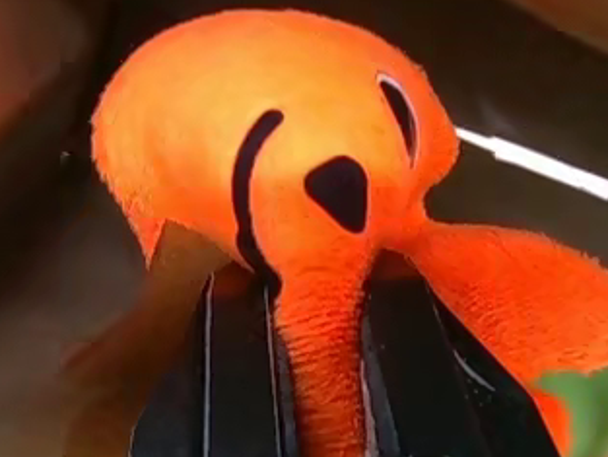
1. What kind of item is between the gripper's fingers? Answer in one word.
Toy
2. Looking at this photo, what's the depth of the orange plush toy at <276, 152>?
about 0.084 meters
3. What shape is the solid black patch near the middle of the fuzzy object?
It is roughly a triangle with rounded corners.
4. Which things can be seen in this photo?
Orange plush toy, black gripper fingers, white stick, something green
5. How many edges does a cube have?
Twelve edges
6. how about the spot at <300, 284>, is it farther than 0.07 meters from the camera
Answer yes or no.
yes
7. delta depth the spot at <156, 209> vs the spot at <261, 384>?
about 0.024 meters
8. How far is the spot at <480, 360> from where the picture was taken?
about 0.077 meters
